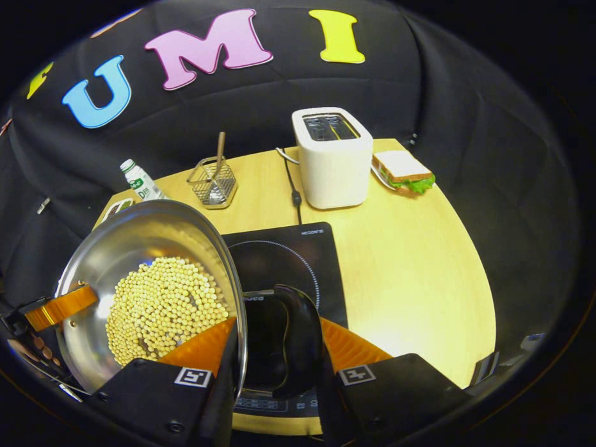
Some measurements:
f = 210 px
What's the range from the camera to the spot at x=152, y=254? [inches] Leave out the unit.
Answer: 7.9
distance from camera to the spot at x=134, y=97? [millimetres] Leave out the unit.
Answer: 407
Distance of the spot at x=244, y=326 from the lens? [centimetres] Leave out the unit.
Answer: 10.0
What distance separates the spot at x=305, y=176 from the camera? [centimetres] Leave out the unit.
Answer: 38.2
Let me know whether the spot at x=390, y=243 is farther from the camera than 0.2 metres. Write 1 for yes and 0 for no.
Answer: 1
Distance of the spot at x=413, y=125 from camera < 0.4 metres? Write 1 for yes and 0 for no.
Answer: 0
